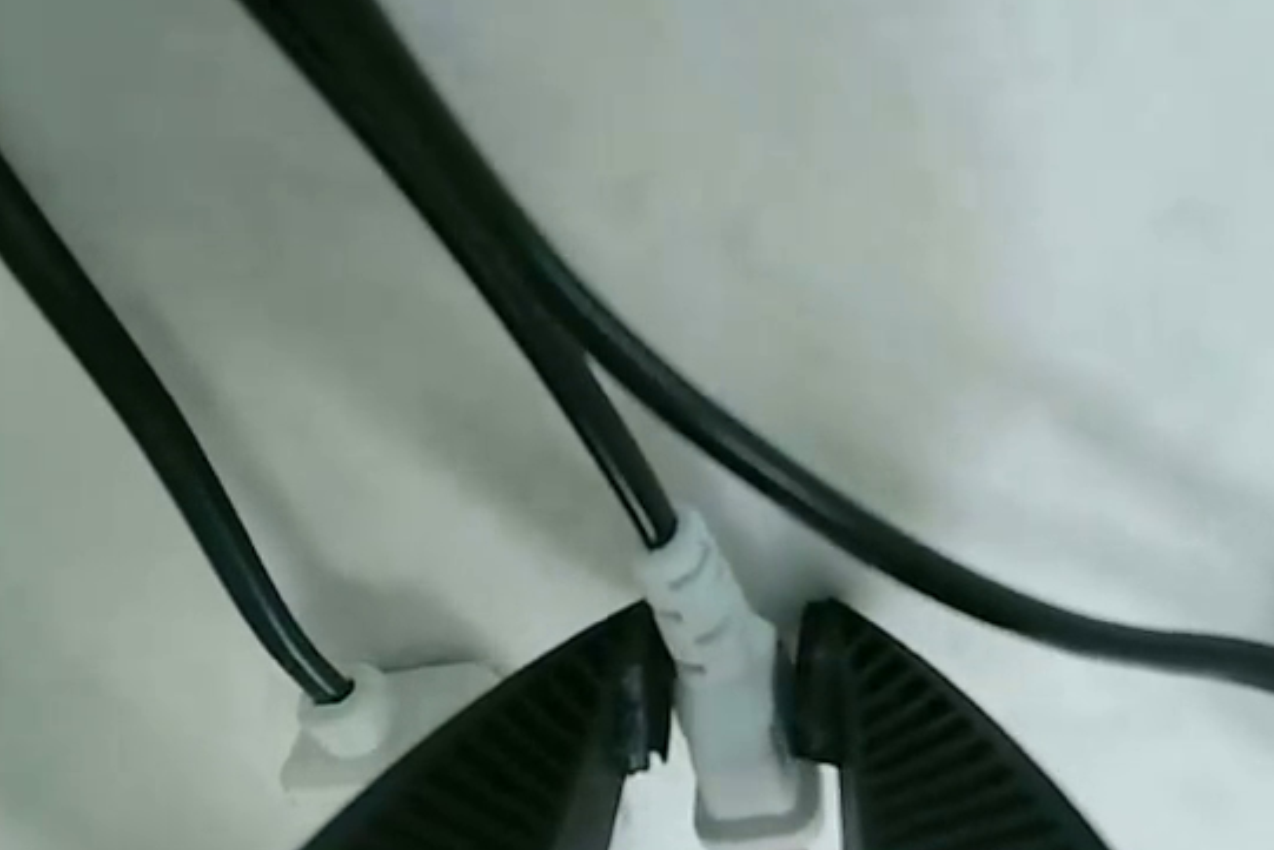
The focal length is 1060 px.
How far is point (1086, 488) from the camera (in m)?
0.102
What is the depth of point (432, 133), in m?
0.084
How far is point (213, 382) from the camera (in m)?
0.113
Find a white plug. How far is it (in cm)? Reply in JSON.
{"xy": [754, 792], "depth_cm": 12.5}
